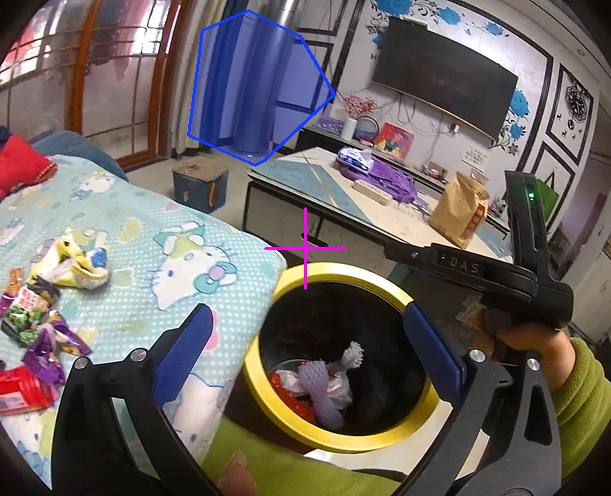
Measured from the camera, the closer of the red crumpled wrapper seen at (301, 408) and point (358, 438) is point (358, 438).
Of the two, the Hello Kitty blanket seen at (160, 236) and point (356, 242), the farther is point (356, 242).
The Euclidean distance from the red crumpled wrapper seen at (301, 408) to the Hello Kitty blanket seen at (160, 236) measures 34.3 cm.
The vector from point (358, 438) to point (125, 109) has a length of 220.7 cm.
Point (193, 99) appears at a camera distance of 150.0 cm.
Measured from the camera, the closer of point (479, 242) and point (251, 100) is point (479, 242).
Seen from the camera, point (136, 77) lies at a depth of 112.9 cm.
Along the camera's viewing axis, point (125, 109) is 122.1 cm out.
